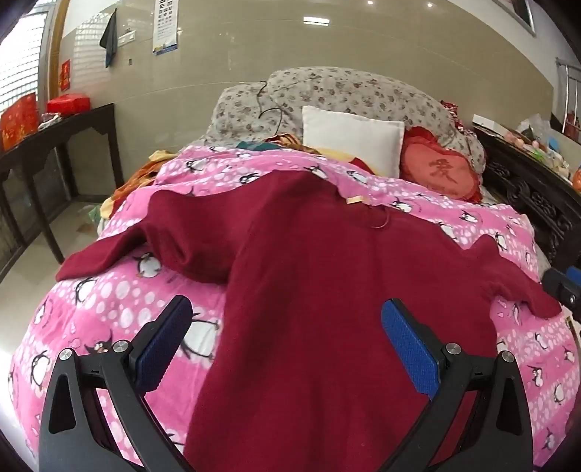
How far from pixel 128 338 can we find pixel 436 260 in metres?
0.386

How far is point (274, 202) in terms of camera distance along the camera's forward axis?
11.49 inches

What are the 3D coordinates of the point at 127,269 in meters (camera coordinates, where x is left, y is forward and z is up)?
(0.204, 0.233, -0.042)

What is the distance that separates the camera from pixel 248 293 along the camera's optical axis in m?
0.238

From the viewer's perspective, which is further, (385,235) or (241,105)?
(241,105)

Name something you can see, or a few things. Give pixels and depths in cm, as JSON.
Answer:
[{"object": "pink penguin blanket", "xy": [104, 303], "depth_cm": 19.1}]

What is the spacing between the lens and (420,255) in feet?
0.901

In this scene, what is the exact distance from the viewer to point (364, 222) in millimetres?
323

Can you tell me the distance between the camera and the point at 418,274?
0.253 meters

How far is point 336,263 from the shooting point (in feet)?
0.858

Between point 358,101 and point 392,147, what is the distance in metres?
0.245

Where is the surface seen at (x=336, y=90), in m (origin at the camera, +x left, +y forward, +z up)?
(-0.189, 0.790, 0.598)

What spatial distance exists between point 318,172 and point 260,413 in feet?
1.303

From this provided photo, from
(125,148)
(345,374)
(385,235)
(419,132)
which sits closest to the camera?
(345,374)

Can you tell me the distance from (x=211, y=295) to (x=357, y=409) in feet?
0.642

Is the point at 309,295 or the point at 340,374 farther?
the point at 309,295

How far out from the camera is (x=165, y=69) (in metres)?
0.946

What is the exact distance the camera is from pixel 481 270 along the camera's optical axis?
0.254 m
